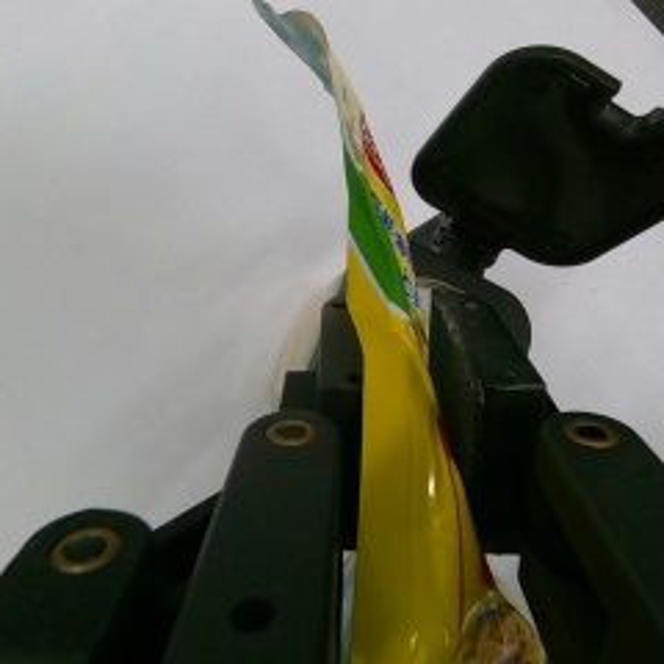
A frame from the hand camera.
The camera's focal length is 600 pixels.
(1) How wide does the black rounded block measure?
Solution: 7.2 centimeters
(2) What distance separates the black rounded block from the camera?
Solution: 17.4 centimeters
